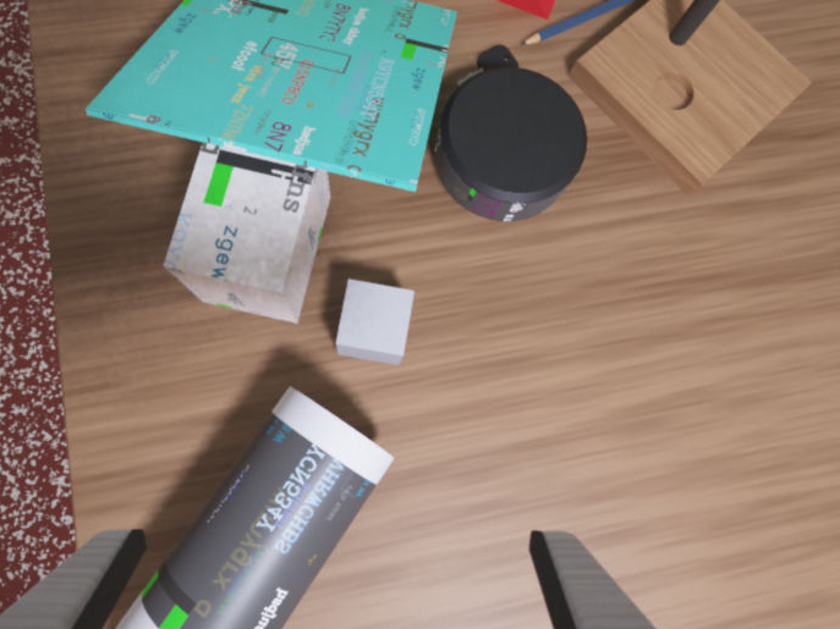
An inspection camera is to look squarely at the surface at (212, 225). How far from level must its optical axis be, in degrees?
90°.
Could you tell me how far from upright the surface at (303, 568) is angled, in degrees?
40°.
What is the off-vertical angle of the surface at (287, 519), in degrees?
79°.
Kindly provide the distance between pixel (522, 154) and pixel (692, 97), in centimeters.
13 cm.
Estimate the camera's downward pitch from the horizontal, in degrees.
76°.
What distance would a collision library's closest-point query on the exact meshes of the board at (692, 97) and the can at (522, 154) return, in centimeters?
3 cm.
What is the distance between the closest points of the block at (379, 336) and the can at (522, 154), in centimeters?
7 cm.
